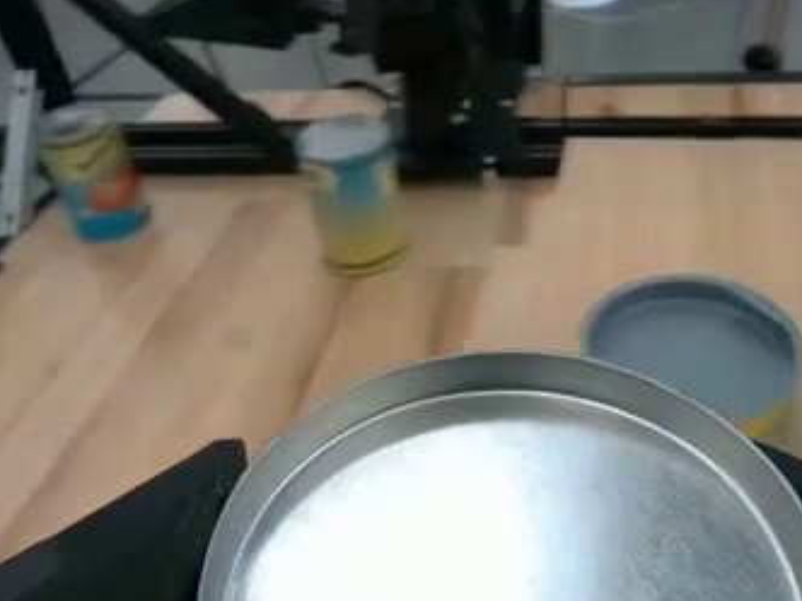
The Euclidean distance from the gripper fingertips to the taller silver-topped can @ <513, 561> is 0.016 meters.
